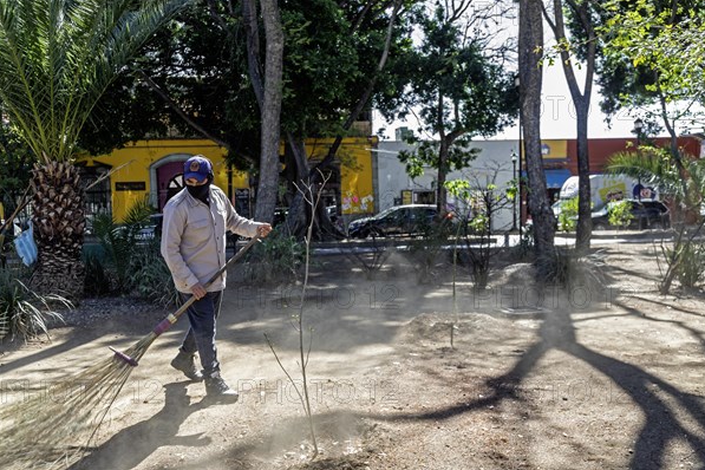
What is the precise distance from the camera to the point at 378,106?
2048cm

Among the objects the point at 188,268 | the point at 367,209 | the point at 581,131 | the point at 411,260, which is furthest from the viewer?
the point at 367,209

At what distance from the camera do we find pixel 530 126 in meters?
12.2

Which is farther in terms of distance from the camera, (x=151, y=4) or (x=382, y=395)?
(x=151, y=4)

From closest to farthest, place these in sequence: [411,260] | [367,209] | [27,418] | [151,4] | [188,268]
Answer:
[27,418]
[188,268]
[151,4]
[411,260]
[367,209]

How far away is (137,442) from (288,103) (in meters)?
11.6

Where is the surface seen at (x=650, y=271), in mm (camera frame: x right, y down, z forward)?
(5536, 670, 12456)

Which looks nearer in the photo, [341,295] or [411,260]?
[341,295]

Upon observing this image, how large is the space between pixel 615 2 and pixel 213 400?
563cm

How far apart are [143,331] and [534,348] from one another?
429 centimetres

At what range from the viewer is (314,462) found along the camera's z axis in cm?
367

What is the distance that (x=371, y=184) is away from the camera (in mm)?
31374

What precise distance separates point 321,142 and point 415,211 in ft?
35.6

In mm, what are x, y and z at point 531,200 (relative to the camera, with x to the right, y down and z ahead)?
(3352, -651, 12505)

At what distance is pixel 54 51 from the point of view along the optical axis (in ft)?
26.9

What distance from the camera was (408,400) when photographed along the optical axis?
4.68 metres

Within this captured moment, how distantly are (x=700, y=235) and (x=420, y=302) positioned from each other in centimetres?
491

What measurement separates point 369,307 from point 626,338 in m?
3.26

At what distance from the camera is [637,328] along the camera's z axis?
7216 millimetres

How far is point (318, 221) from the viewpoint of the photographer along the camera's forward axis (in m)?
22.4

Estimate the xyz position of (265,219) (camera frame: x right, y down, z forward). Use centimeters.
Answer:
(-150, -27, 1151)

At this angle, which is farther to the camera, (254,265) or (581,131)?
(581,131)

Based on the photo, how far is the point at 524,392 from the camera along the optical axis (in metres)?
4.92
